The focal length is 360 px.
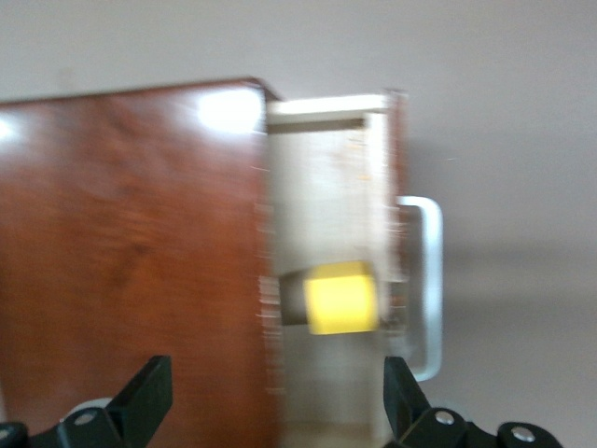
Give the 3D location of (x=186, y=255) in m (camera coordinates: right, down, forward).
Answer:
(-0.087, 0.020, 0.272)

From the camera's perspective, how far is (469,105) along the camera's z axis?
41.3cm

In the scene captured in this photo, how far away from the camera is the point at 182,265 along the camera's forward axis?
0.274m

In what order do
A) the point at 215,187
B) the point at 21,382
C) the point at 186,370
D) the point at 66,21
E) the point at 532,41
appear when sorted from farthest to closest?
the point at 66,21 > the point at 532,41 > the point at 21,382 > the point at 186,370 > the point at 215,187

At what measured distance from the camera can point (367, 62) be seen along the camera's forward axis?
0.424m

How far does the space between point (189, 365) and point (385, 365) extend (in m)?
0.199

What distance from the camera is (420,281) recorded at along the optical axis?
0.456m

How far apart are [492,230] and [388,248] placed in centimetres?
21.9

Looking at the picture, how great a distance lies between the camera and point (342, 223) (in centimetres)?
32.1

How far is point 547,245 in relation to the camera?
42.5cm

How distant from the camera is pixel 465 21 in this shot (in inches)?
15.82

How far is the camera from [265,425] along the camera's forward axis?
11.26 inches

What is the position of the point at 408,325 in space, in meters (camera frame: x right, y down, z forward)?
(0.138, 0.126, 0.468)

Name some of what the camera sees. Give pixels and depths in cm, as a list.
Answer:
- yellow block (342,297): 29.2 cm

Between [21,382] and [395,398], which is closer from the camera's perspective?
[395,398]

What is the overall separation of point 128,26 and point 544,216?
1.855ft

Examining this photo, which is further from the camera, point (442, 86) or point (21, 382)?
point (442, 86)

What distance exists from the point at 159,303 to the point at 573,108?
1.540ft
